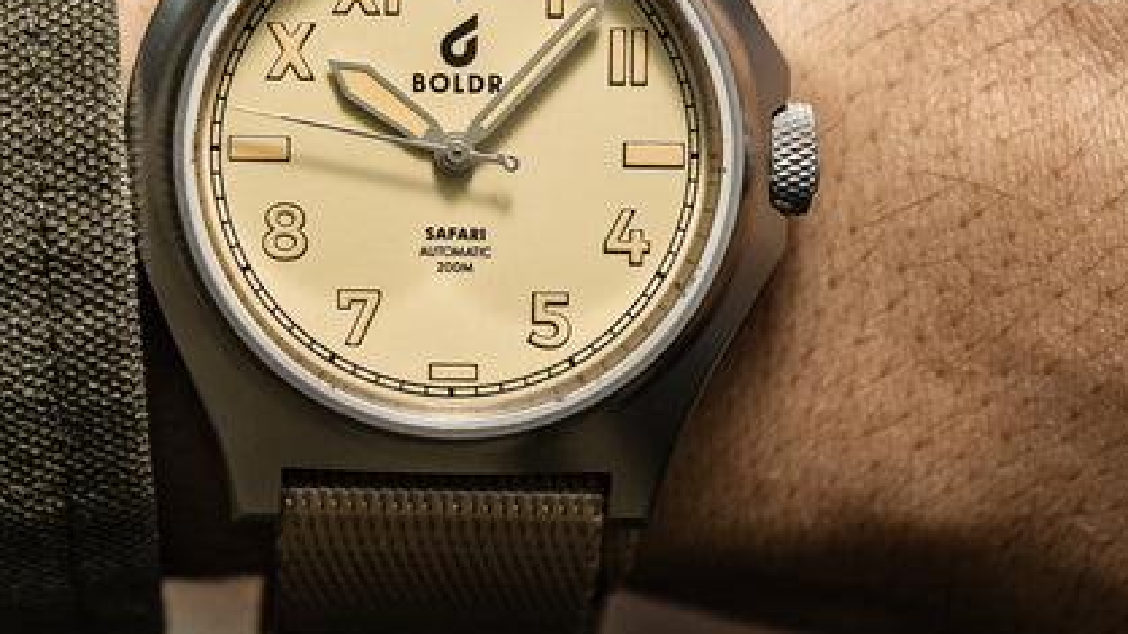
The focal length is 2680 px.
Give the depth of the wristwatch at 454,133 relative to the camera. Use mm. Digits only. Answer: 161
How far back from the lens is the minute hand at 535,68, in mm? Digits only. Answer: 162
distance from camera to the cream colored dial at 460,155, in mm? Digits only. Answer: 160
